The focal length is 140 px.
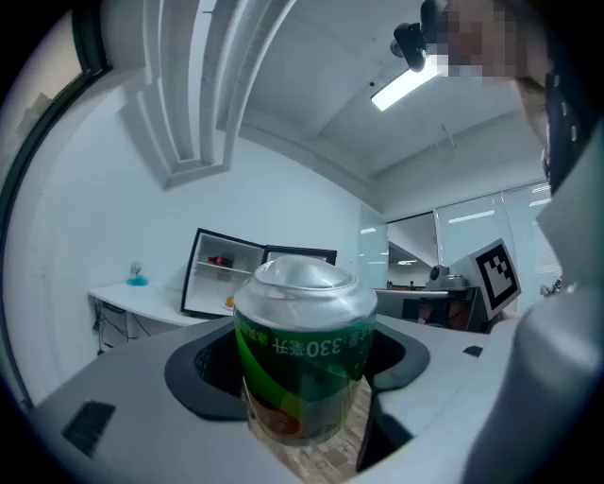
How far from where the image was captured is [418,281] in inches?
89.60

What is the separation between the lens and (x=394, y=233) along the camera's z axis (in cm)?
252.0

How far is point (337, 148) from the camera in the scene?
2294mm

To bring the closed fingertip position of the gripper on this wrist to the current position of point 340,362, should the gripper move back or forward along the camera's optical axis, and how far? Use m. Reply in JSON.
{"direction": "back", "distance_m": 0.050}

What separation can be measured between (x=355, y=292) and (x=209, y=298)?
1049mm

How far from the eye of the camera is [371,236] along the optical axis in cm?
230.3

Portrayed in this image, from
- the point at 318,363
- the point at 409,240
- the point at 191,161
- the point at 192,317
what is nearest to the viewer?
the point at 318,363

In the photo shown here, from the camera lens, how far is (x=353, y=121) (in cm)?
171.8

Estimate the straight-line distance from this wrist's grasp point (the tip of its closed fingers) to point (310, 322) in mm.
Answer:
53

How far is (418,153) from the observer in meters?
1.94

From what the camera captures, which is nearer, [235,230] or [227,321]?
[227,321]

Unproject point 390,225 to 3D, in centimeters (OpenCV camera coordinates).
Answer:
(178.0, -36.7, 258.7)

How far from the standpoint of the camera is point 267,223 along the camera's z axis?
55.81 inches

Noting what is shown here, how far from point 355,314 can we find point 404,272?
3306 mm

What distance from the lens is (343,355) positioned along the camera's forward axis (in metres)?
0.06

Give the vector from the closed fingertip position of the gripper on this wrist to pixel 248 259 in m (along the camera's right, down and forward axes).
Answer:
(-0.396, 0.062, 0.889)

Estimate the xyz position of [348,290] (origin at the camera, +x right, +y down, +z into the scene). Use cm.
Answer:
(2.6, 2.6, 7.5)

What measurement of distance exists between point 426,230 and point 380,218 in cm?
87.2

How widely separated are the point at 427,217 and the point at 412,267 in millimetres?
1024

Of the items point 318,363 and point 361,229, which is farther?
point 361,229

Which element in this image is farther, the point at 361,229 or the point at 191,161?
the point at 361,229

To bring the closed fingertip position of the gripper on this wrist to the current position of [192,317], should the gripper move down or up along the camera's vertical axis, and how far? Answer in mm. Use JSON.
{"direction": "down", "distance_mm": 340}

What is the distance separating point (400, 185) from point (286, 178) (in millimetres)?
2167

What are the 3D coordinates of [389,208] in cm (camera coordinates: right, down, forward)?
(167.2, -67.4, 243.2)

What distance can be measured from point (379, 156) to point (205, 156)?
9.093 feet

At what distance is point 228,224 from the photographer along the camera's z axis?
1.22 meters

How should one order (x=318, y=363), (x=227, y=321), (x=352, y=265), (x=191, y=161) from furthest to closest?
1. (x=352, y=265)
2. (x=191, y=161)
3. (x=227, y=321)
4. (x=318, y=363)
